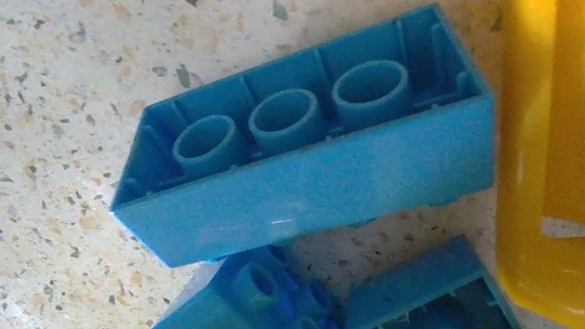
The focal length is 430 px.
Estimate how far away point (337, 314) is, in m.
0.107
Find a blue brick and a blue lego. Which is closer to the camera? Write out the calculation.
Blue brick: at (437, 307), depth ≈ 8.9 cm
Blue lego: at (413, 140), depth ≈ 6.3 cm
Depths: 6.3 < 8.9
Closer: blue lego
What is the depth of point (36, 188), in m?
0.116
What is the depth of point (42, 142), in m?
0.111
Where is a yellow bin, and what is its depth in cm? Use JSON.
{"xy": [567, 167], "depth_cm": 6.0}
